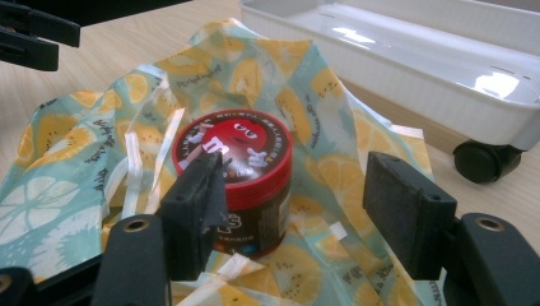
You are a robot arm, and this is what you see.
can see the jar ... Yep
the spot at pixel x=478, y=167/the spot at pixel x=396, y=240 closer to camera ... spot at pixel x=396, y=240
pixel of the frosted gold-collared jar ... No frosted gold-collared jar visible
